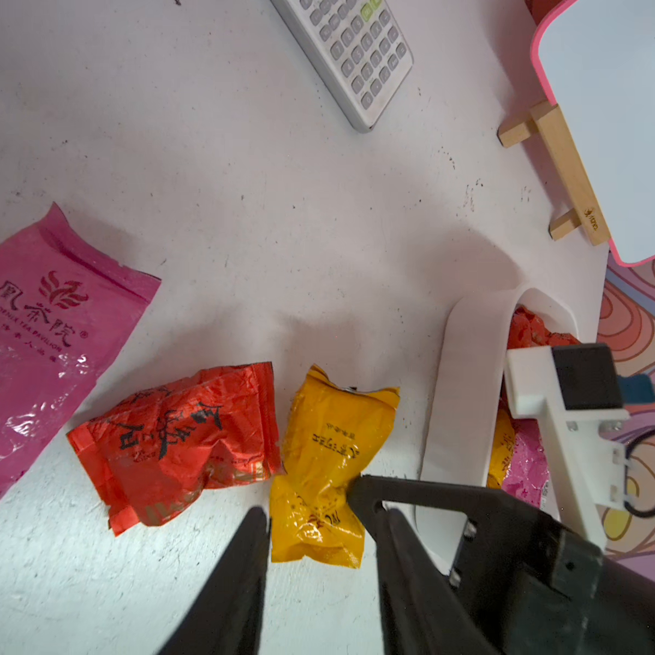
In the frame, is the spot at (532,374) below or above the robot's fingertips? above
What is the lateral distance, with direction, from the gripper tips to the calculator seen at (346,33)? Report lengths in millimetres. 17 mm right
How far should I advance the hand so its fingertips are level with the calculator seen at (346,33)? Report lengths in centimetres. 22.9 cm
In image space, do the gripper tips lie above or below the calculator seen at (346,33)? below
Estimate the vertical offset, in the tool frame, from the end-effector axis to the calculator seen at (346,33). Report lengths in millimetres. 138 mm up
